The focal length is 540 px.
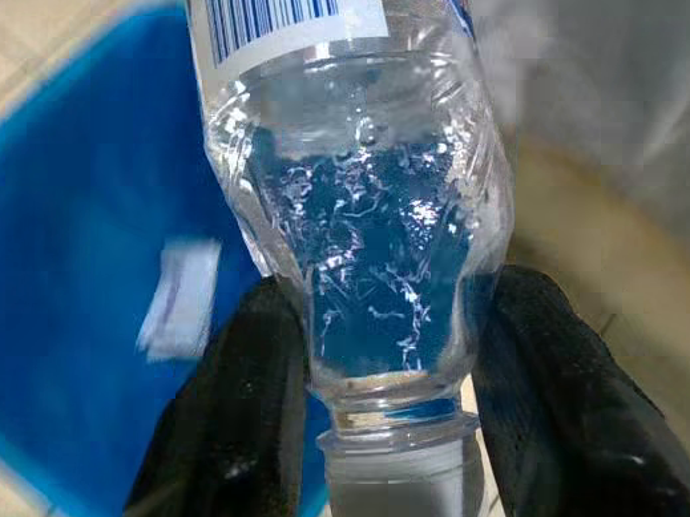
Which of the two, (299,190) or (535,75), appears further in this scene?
(535,75)

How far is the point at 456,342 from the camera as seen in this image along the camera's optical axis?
86 millimetres

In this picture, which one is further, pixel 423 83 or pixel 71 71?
pixel 71 71

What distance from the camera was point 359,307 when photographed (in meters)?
0.087

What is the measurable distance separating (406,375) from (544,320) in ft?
0.076

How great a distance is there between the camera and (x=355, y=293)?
0.284 ft

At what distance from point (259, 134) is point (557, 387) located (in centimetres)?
5.8

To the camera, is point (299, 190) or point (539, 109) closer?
point (299, 190)

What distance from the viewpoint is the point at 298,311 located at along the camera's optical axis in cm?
9.0

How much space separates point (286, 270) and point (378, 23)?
0.137 ft

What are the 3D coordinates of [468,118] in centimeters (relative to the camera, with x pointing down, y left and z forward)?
(-2.3, -2.0, 8.9)

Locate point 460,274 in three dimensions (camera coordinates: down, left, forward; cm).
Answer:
(0.3, -1.8, 8.6)

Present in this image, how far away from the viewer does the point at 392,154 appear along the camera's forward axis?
0.086m

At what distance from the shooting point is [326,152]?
0.086m

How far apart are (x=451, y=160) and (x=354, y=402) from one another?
0.139ft

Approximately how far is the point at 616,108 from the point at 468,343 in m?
0.254

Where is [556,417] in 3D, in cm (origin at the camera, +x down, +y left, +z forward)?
(1.9, -2.5, 6.3)

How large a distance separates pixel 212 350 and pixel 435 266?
3.6 cm

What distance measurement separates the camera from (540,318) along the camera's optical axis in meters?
0.077

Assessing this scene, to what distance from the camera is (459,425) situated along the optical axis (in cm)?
8.4

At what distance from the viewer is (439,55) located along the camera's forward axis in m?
0.087
